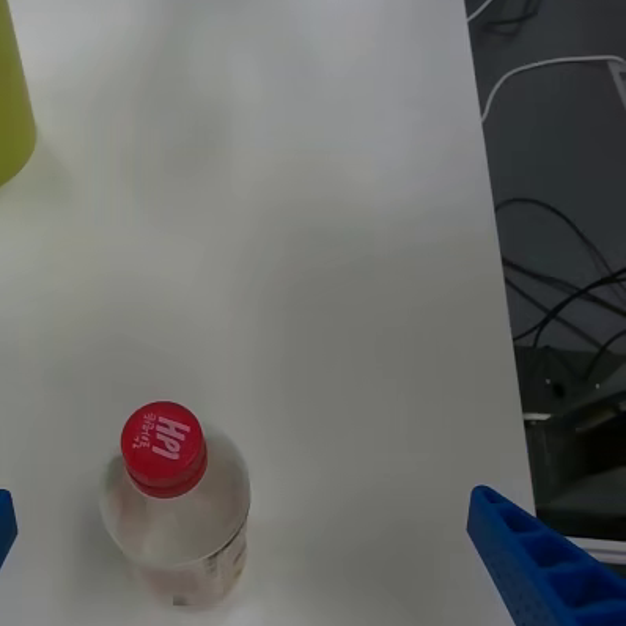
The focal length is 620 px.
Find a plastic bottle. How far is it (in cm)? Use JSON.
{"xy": [181, 507], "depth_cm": 24.8}
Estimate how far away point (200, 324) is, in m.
0.503
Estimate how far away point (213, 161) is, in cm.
60.0
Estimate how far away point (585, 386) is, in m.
1.043
